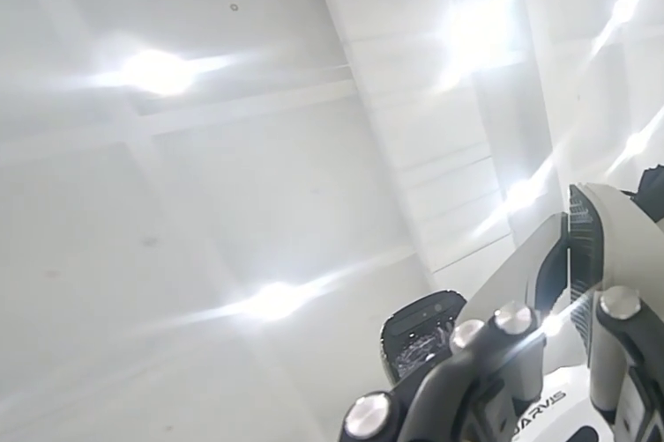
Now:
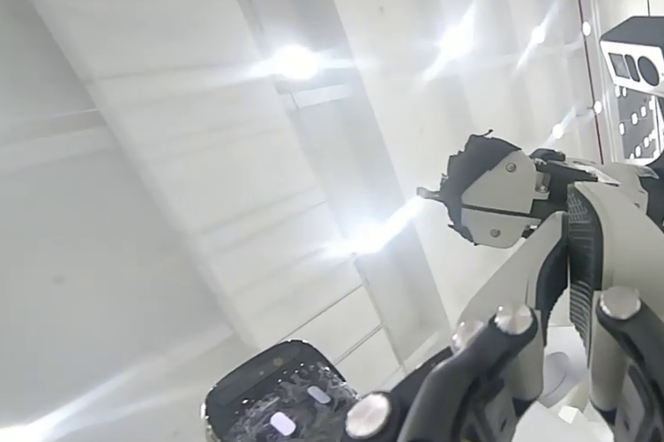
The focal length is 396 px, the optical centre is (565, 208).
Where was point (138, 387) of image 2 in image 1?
[352, 281]
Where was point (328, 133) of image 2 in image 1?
[500, 95]
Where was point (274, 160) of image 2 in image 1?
[457, 117]
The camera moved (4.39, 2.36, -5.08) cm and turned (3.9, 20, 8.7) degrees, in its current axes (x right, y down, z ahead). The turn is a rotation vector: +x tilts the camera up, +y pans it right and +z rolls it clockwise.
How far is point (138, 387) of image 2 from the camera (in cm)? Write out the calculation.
In image 1: (352, 281)
Lens distortion: small
Without the rotation = (352, 281) rotated by (-3.9, -20, -8.7) degrees = (137, 393)
Disparity in y = 393 − 387 = 6 px, too small to triangulate
Depth ≈ 275.1 cm
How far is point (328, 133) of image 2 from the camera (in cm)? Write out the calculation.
In image 1: (500, 95)
Lens distortion: small
Without the rotation = (500, 95) rotated by (-3.9, -20, -8.7) degrees = (328, 134)
Disparity in y = 134 − 133 = 1 px, too small to triangulate
Depth ≈ 374.3 cm
